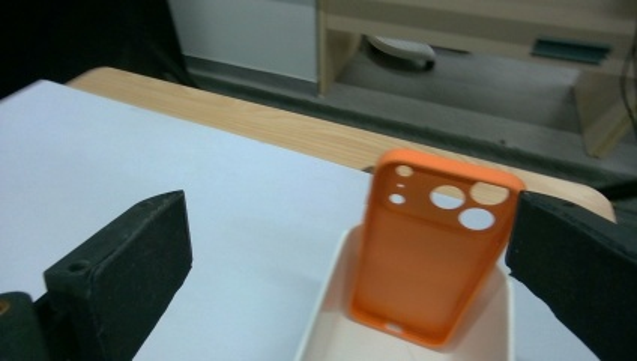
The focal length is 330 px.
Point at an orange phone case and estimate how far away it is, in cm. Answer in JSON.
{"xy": [434, 236], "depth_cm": 18.5}
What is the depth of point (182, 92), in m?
0.526
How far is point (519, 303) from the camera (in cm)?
25.7
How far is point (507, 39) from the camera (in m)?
1.129
